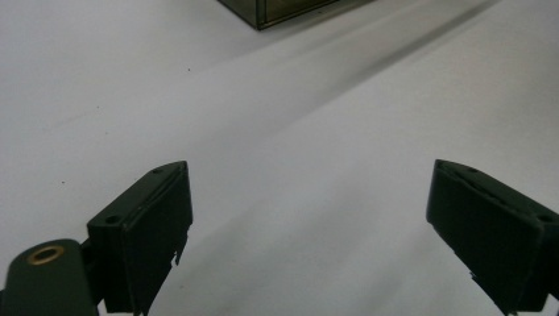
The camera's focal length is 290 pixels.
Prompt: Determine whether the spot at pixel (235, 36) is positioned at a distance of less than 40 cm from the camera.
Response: Yes

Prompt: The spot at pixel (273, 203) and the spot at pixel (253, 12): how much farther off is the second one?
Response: 7.5 cm

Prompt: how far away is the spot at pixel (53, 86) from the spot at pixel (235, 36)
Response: 12.2 cm

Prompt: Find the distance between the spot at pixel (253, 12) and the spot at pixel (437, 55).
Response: 13.9 cm

